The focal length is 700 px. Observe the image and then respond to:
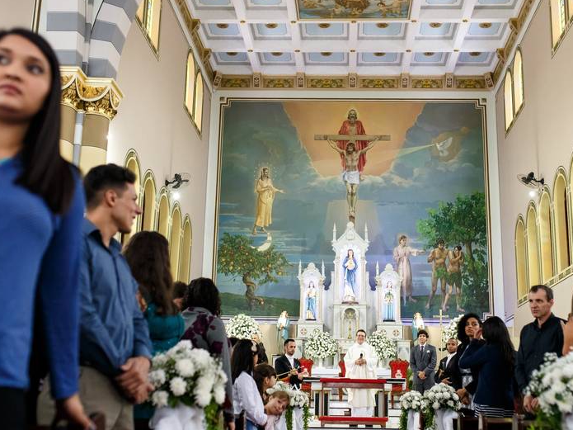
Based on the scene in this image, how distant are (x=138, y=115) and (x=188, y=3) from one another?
14.7ft

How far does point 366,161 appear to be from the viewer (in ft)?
61.9

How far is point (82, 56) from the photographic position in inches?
387

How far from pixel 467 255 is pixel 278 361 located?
879cm

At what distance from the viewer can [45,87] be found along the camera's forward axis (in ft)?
5.88

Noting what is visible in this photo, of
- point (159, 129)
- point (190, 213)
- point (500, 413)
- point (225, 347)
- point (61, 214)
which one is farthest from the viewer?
point (190, 213)

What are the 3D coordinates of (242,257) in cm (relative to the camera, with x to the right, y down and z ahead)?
(-114, 112, 1830)

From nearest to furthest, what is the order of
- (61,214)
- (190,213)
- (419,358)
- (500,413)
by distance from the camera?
(61,214) < (500,413) < (419,358) < (190,213)

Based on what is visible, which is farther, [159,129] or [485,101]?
[485,101]

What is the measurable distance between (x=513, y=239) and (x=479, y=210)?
1.76 m

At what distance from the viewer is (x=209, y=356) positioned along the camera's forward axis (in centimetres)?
313

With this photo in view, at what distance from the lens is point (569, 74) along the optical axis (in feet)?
41.1

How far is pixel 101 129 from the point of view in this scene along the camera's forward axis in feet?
32.2

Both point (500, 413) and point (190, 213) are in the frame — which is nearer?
point (500, 413)

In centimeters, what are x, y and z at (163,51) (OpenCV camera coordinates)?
(-256, -341, 1486)

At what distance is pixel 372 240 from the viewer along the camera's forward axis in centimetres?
1821

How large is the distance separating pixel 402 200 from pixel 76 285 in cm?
1699

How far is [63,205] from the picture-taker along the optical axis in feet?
5.84

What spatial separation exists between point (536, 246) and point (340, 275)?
4787 millimetres

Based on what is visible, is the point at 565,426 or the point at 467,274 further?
the point at 467,274

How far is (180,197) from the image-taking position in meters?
16.2

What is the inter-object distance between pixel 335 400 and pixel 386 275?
345 centimetres

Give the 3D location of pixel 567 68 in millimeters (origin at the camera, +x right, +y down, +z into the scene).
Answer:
(5129, -2664, 12614)
